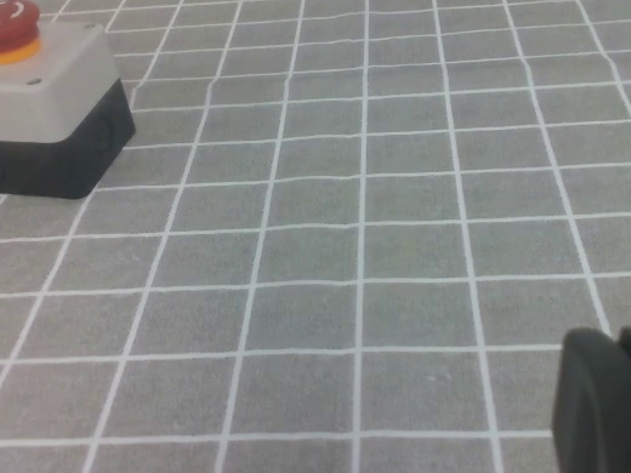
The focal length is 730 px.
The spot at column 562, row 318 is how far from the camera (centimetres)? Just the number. 28.9
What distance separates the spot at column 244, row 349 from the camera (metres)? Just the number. 0.295
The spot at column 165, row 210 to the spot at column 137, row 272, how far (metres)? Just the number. 0.046
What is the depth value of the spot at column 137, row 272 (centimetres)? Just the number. 34.0
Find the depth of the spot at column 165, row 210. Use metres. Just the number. 0.374
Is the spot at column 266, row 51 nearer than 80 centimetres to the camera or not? Yep.
